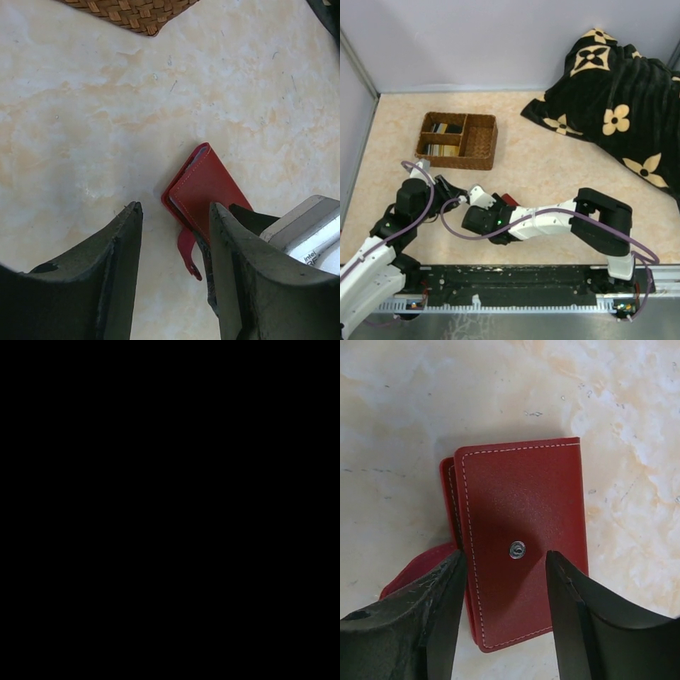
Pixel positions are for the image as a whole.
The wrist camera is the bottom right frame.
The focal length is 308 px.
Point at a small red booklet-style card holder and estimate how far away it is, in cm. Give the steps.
Pixel: (522, 517)
Edge pixels: (508, 442), (525, 639)
Size in pixels = √((525 - 508)² + (639 - 442)²) = 198 px
Real size ≈ 10.3 cm
Distance = focal length × real size / size in pixels = 308 × 10.3 / 198 = 16.0 cm
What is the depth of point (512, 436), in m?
0.164
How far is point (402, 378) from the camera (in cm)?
13.6
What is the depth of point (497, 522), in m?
0.146
